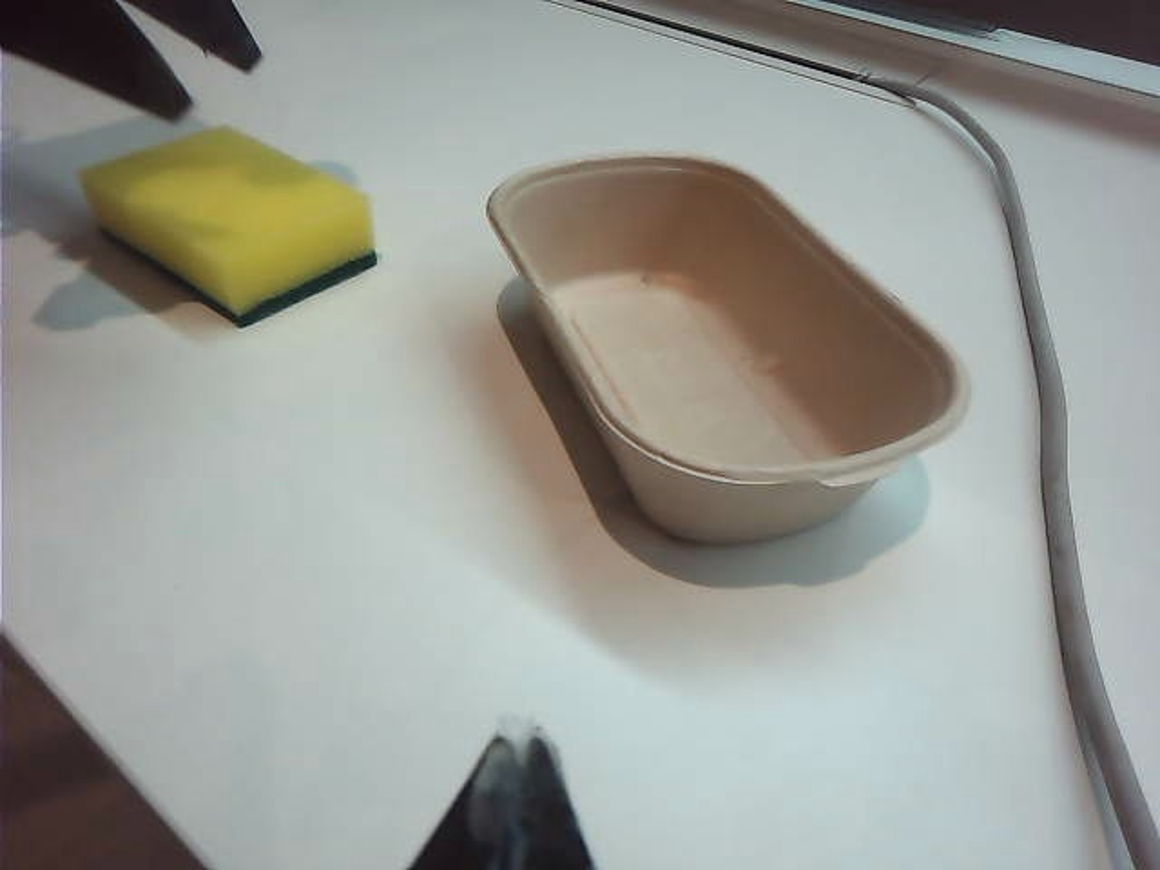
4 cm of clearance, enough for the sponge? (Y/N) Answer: N.
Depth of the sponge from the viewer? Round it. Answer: 33 cm.
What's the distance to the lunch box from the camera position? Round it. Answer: 22 cm.
